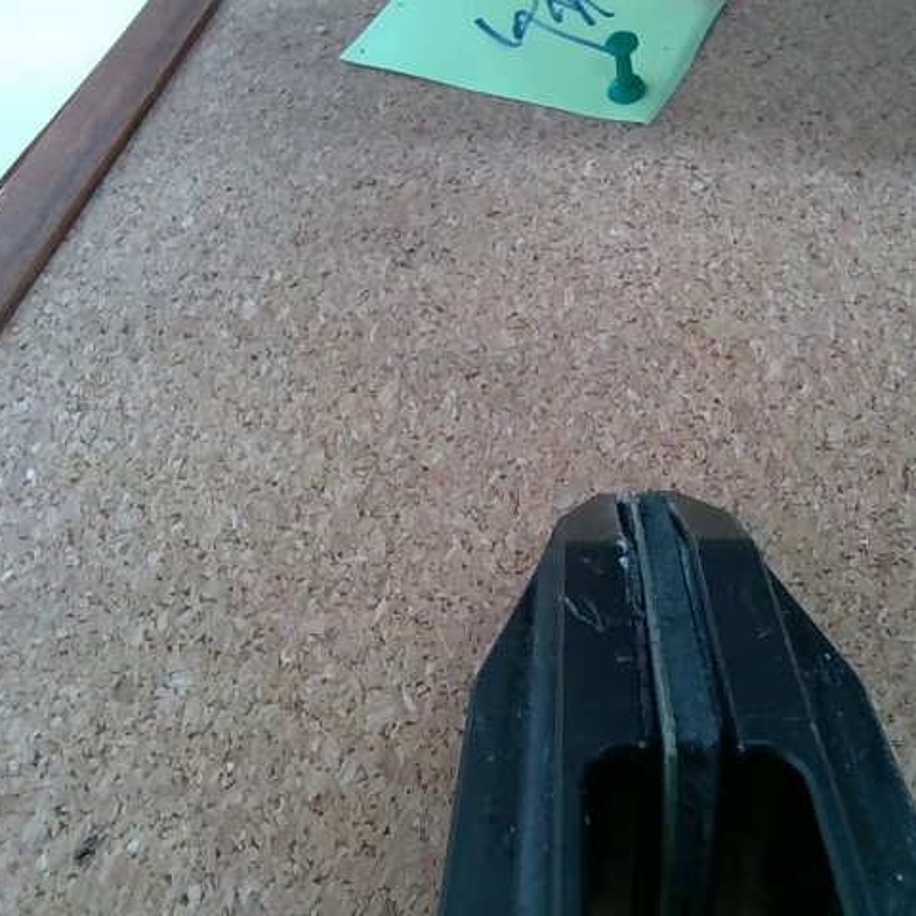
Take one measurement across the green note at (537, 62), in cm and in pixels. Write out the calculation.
True span ≈ 7.7 cm
Edge pixels: (350, 62), (689, 62)
Apparent span = 689 - 350 = 339 px
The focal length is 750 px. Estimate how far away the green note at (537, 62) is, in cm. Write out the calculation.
Distance from the camera = focal length * true span / apparent span = 750 * 7.7 / 339 = 17.0 cm
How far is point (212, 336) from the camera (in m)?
0.130
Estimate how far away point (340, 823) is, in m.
0.090
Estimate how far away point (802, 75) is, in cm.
15.5
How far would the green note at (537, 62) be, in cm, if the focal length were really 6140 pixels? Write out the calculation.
Distance from the camera = focal length * true span / apparent span = 6140 * 7.7 / 339 = 139.5 cm
